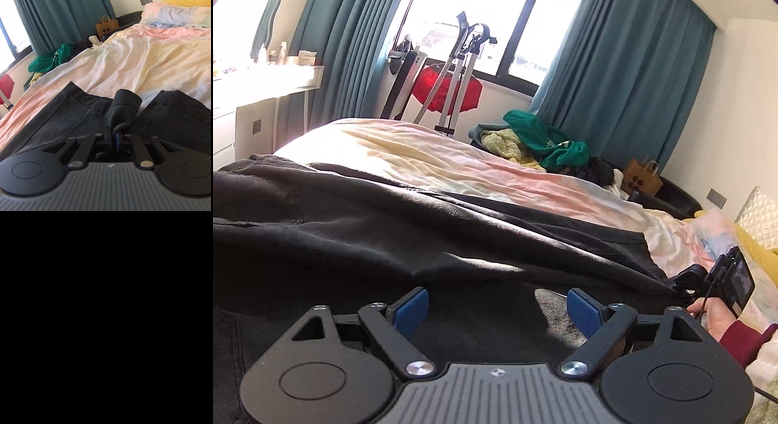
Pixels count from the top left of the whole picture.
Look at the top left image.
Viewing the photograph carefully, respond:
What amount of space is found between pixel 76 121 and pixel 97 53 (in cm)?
32.6

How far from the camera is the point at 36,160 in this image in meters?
0.056

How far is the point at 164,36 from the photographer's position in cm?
40.9

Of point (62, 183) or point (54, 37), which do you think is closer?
point (62, 183)

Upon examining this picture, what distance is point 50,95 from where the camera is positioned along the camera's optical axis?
346 millimetres

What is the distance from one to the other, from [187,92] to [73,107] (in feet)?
0.718

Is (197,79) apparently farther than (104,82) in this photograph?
No

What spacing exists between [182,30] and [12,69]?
1.765m

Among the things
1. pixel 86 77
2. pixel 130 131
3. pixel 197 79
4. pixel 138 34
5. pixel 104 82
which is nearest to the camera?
pixel 130 131

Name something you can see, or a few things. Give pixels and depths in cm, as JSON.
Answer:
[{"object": "bed", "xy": [166, 56], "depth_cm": 26.2}, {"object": "brown paper bag", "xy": [107, 26], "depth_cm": 124.3}]

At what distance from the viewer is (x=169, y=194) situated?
0.035m

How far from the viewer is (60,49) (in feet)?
3.371

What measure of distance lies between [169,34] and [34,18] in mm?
1462

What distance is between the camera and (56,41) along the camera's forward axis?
125.0 centimetres

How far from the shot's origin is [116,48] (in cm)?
42.9

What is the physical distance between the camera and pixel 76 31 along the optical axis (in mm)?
1292

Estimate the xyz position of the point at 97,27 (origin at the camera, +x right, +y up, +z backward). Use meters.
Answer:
(-0.115, 0.955, -1.257)

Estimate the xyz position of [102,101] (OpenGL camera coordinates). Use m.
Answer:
(-0.006, 0.007, -0.229)
